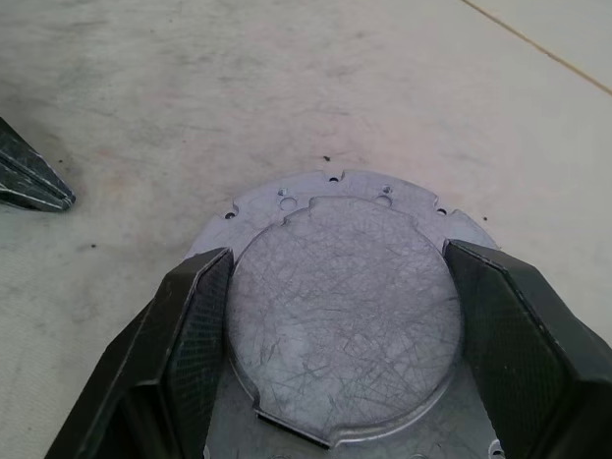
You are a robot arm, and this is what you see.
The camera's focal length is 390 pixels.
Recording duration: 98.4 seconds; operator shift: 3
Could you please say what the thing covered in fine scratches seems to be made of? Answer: It seems to be made of grey metal.
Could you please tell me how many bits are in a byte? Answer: Eight bits
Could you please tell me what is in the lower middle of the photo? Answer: A round, disc-shaped part
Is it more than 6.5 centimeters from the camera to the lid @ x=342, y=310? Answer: Yep
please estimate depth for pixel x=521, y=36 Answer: 20.2 centimeters
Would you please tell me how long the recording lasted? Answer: The recording lasted 98.4 seconds.
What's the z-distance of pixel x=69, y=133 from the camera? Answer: 14.9 centimeters
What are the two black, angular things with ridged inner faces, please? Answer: They look like the fingers of a gripper.
